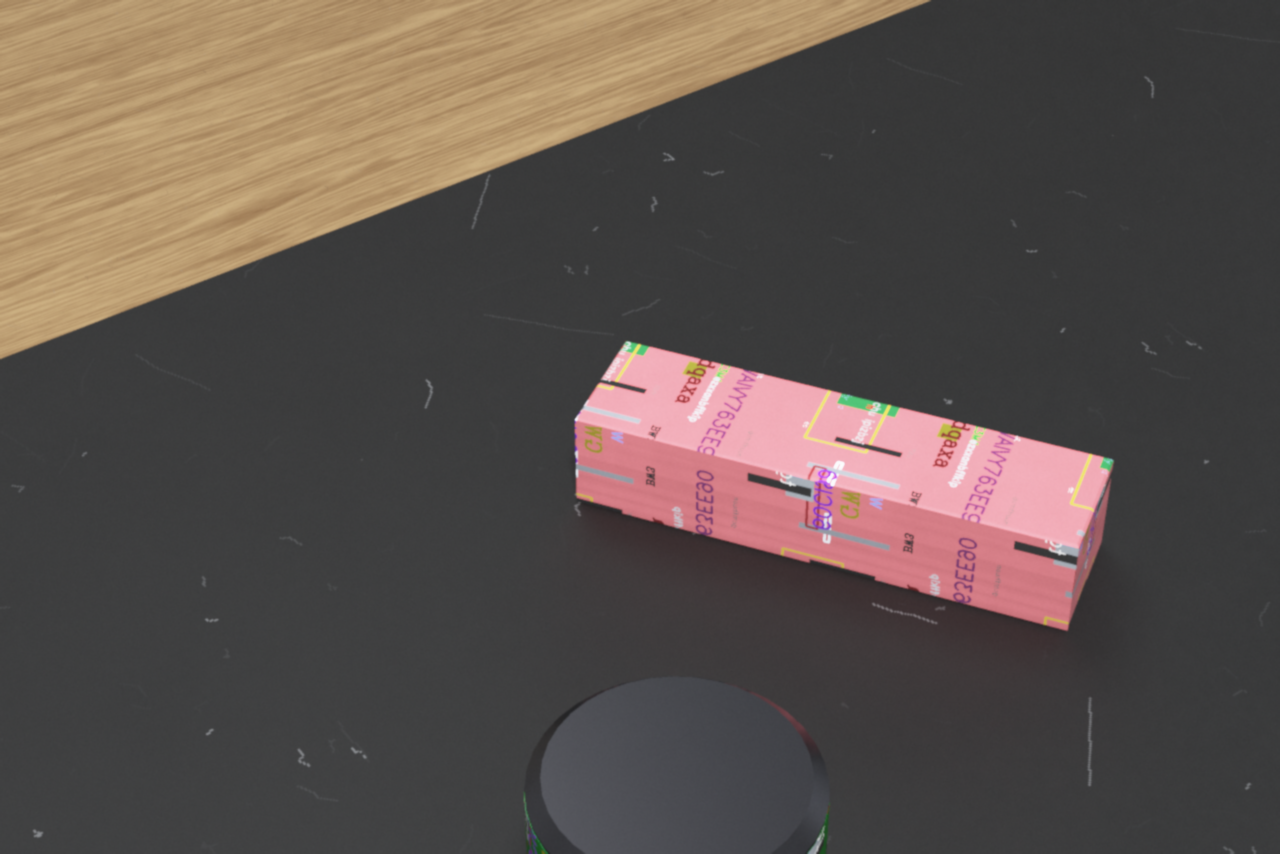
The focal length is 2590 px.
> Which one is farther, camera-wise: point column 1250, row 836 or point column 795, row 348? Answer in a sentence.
That's point column 795, row 348.
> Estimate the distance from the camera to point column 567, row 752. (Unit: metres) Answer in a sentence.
It's 0.630 m away.
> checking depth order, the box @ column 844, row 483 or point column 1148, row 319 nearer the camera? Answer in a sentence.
It looks like the box @ column 844, row 483 is nearer.
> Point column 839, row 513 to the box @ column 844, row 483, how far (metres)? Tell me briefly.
About 0.012 m.
